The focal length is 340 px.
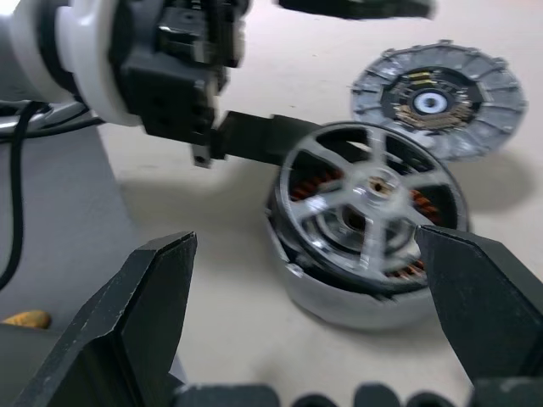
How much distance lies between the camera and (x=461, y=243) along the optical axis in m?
0.080

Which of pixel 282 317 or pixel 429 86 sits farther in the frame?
pixel 429 86

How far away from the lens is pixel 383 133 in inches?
5.97

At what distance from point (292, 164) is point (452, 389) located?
0.103 meters

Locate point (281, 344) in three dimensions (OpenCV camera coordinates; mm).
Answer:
(5, 56, 133)

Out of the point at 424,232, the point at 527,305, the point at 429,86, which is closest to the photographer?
the point at 527,305

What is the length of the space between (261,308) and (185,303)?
2.32 inches

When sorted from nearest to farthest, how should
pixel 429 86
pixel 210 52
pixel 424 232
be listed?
pixel 424 232
pixel 210 52
pixel 429 86

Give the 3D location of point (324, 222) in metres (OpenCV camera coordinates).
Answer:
(0.022, 0.007, 0.134)

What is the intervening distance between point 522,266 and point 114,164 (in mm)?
223

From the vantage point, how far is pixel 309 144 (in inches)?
5.72

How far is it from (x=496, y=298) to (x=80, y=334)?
79 mm

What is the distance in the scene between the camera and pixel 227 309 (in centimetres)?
14.5

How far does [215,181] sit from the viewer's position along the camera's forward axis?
0.205 metres

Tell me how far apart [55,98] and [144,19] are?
62mm

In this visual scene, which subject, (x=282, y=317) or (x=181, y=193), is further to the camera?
(x=181, y=193)

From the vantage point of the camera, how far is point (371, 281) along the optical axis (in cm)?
12.1

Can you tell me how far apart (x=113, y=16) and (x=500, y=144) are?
17.7 centimetres

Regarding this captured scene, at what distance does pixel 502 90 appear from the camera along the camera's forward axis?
170 mm

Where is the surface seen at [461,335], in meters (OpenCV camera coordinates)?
(0.045, 0.031, 0.078)

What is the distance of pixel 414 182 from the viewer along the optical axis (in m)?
0.143

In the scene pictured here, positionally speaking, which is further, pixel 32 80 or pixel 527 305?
pixel 32 80

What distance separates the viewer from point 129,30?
0.381ft
